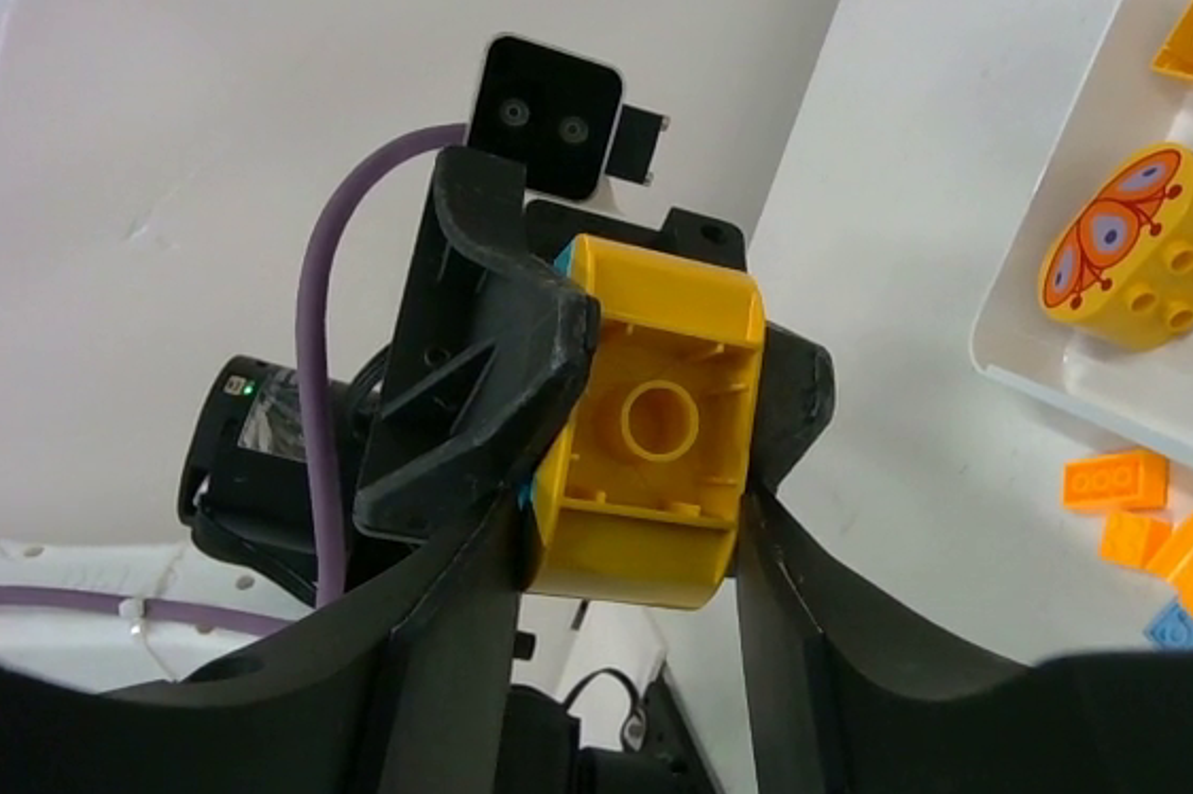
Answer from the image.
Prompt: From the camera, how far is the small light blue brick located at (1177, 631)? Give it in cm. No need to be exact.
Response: 24 centimetres

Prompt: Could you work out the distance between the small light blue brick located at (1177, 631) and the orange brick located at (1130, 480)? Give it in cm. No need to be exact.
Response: 5 centimetres

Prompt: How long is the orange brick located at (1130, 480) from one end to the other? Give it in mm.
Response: 32 millimetres

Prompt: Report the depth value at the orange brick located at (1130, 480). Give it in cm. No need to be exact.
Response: 26 centimetres

